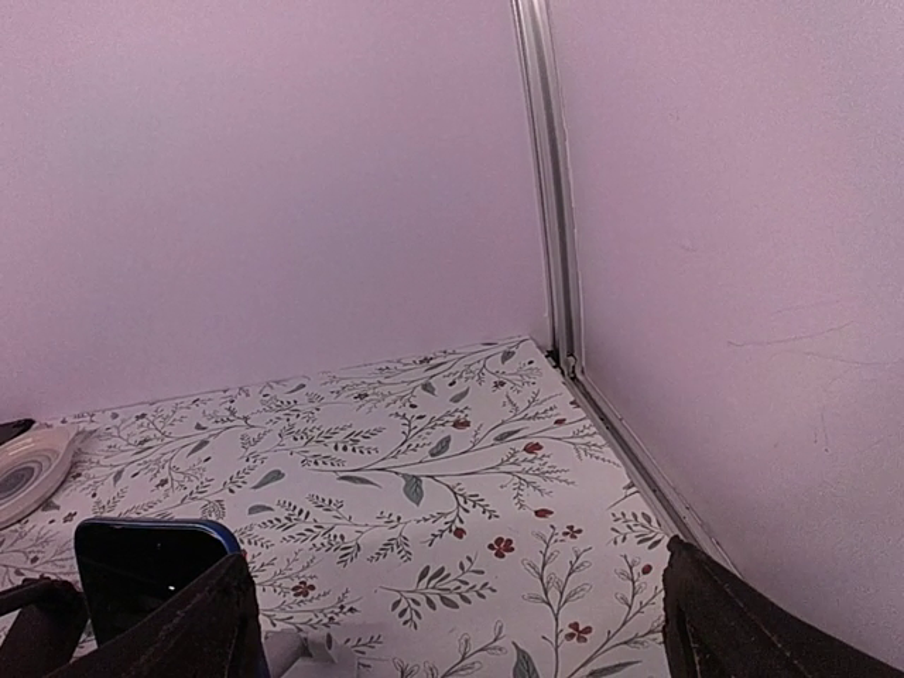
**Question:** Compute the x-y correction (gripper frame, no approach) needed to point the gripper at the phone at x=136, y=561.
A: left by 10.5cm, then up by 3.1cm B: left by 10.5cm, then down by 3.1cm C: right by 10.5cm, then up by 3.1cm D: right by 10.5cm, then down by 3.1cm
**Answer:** B

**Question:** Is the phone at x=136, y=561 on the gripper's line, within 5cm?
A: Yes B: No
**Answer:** B

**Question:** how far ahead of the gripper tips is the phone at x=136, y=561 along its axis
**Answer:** 1.7cm

